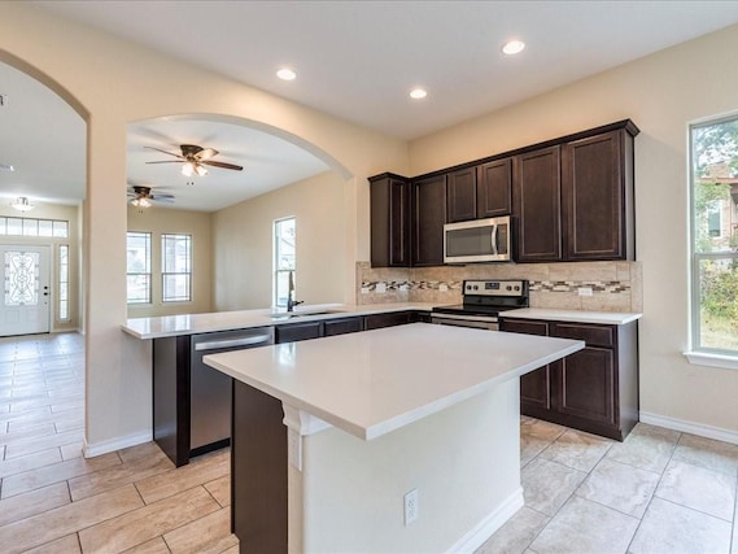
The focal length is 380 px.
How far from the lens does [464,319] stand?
3459 millimetres

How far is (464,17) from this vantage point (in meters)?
2.56

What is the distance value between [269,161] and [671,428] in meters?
5.47

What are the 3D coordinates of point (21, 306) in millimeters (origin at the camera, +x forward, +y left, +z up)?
(8148, 7223, -622)

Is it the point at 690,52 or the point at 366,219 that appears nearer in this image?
the point at 690,52

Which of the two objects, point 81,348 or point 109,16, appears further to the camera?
point 81,348

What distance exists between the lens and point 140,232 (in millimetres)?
8724

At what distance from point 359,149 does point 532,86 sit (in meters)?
1.93

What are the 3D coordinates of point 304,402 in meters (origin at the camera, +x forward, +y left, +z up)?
(1.03, 0.17, -0.34)

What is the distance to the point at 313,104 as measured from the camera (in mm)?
3886

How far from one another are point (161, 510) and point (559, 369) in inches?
111

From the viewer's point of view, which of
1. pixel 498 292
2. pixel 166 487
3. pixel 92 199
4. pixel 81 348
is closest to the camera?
pixel 166 487

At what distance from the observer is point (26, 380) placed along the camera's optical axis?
15.0ft

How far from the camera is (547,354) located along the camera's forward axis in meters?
1.55

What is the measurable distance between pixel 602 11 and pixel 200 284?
9.30 meters

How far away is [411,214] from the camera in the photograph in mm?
4548

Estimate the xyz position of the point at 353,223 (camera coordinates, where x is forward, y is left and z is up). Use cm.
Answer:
(449, 17, 63)

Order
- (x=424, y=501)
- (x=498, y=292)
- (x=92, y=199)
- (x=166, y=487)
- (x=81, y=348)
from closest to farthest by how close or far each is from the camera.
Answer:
(x=424, y=501)
(x=166, y=487)
(x=92, y=199)
(x=498, y=292)
(x=81, y=348)

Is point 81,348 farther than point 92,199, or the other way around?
point 81,348

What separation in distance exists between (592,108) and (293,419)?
145 inches

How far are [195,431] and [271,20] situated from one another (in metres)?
2.86

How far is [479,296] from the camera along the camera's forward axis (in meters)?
4.03

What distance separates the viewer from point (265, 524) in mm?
1433
